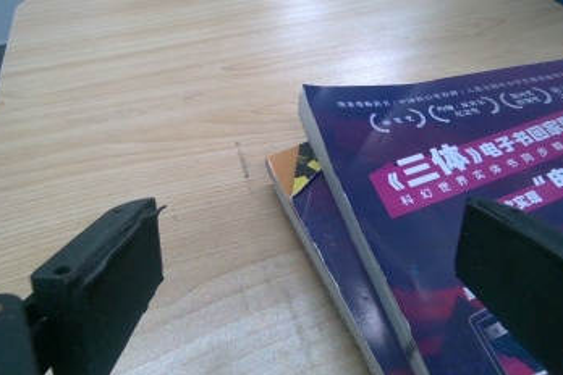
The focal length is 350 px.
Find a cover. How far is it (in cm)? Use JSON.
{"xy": [301, 189], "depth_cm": 16.4}
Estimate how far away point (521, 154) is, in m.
0.165
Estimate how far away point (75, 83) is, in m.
0.256
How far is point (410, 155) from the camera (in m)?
0.164
